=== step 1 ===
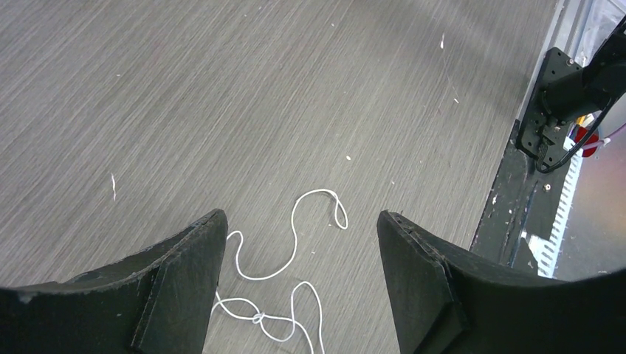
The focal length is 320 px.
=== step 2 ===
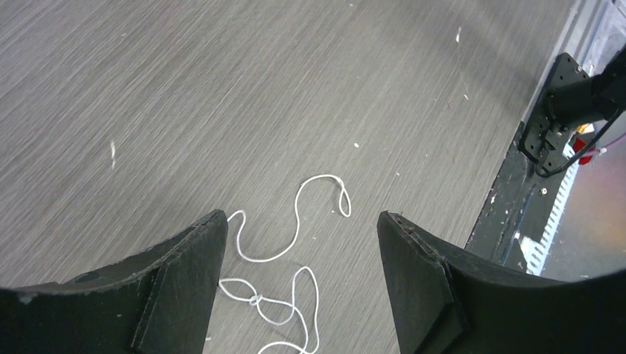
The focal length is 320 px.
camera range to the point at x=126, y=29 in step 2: 0.295 m
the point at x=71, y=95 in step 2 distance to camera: 0.274 m
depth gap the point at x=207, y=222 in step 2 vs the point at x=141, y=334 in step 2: 0.054 m
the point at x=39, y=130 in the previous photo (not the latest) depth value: 0.288 m
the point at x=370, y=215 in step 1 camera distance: 0.364 m
